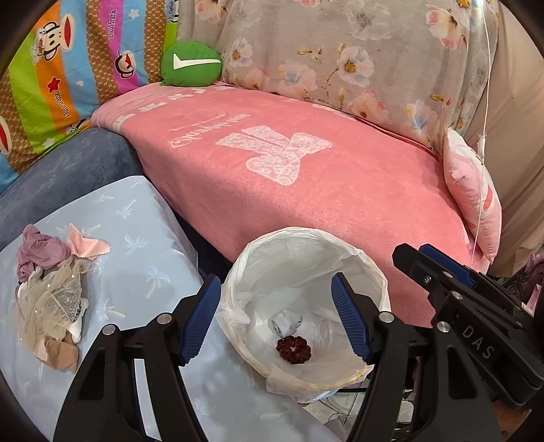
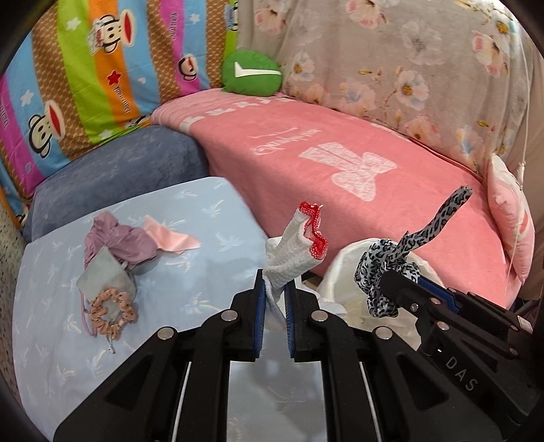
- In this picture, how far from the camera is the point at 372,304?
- About 0.136 meters
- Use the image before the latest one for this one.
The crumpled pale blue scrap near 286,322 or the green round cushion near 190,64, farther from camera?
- The green round cushion
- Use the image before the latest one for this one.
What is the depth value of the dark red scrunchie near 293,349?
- About 0.402 meters
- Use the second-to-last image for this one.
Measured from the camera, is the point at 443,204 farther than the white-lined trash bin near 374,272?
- Yes
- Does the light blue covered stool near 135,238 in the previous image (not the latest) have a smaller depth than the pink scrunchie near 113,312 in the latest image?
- No
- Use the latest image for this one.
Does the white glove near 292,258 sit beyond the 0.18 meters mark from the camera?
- No
